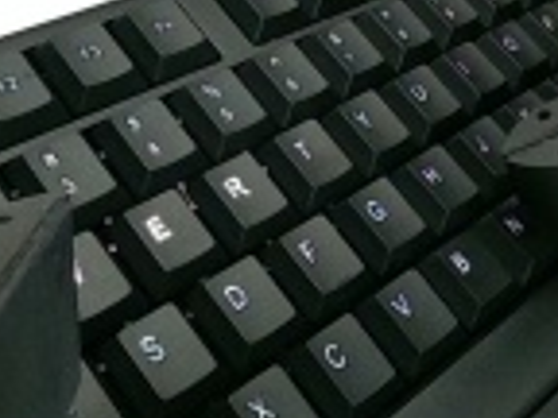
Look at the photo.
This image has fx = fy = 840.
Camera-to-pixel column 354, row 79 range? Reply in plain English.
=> The camera sees pixel column 354, row 79 at a depth of 0.192 m.
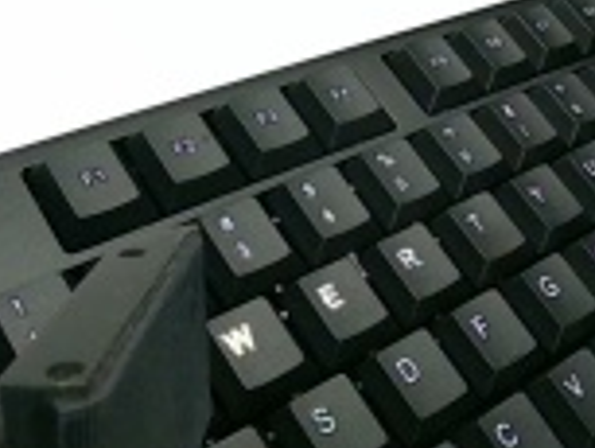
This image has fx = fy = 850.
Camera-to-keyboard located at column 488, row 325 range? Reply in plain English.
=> The camera sees the keyboard located at column 488, row 325 at a depth of 0.159 m.
